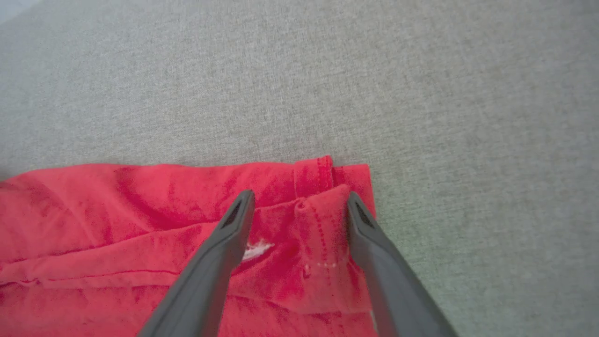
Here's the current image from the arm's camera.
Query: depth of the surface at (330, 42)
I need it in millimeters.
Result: Looks like 141 millimeters.
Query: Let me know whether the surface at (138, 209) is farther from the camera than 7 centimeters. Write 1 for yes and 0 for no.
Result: 1
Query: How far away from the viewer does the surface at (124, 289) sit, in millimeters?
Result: Close to 126 millimeters.
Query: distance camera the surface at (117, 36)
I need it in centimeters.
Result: That's 18.8 centimeters.
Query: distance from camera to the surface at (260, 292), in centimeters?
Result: I'd estimate 11.0 centimeters.
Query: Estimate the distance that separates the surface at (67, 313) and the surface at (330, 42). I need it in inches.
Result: Close to 8.9 inches.
